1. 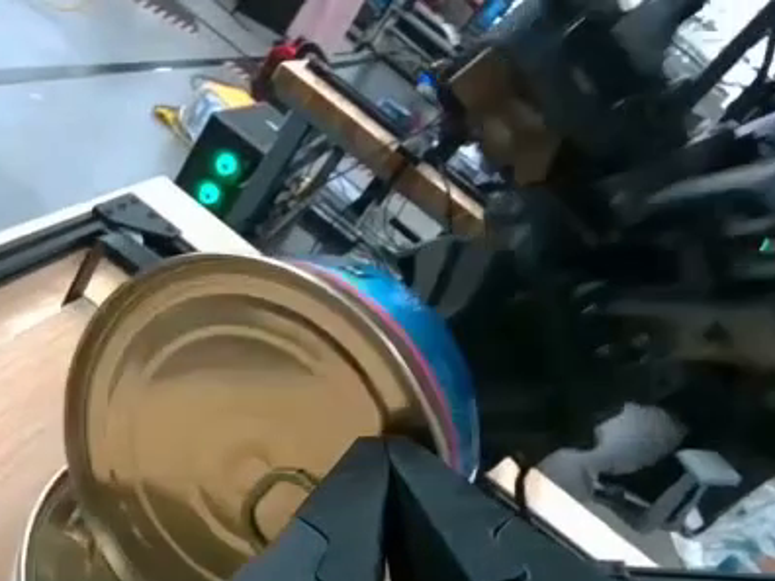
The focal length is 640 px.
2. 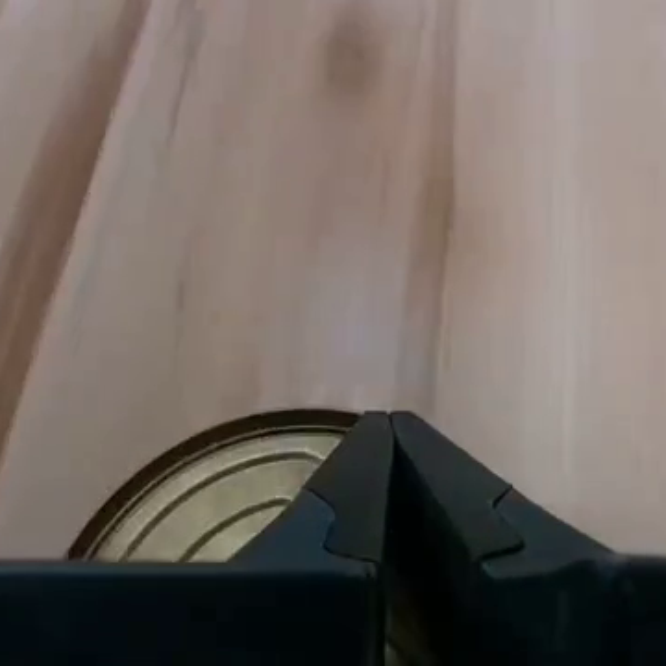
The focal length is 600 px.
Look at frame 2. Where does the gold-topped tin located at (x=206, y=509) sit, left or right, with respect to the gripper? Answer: left
